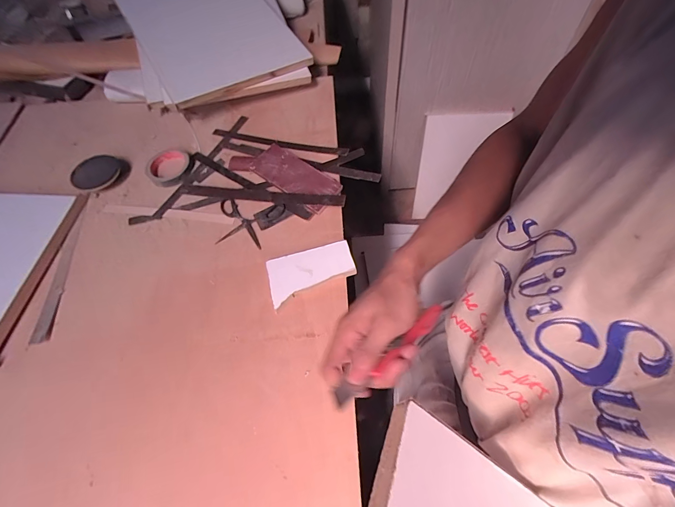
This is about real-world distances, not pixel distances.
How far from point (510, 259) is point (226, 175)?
23.47 inches

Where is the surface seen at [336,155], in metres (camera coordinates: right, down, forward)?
(-0.003, -0.205, 0.711)

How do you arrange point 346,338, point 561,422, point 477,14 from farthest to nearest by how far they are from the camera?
point 477,14
point 346,338
point 561,422

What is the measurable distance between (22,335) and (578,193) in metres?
0.77

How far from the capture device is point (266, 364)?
51.0cm

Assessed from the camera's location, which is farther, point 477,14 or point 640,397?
point 477,14

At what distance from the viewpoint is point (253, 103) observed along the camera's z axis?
779mm

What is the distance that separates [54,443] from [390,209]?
151.8 cm

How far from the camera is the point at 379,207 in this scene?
172.6cm

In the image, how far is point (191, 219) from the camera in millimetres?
652

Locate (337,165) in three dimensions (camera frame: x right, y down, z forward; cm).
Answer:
(0.1, -18.2, 69.8)

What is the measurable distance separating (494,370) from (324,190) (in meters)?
0.47

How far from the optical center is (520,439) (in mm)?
249

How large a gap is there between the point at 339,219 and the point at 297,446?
1.199ft

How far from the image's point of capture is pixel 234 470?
0.45 m

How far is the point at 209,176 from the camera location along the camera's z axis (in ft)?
2.31

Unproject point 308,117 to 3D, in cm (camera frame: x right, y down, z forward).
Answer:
(-6.8, -31.9, 79.7)

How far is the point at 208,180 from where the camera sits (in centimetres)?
70.2

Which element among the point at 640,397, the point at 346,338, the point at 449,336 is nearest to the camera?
the point at 640,397

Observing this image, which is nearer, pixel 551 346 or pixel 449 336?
pixel 551 346

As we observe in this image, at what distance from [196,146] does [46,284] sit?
0.39 meters

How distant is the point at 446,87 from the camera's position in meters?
1.17

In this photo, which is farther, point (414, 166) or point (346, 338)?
point (414, 166)
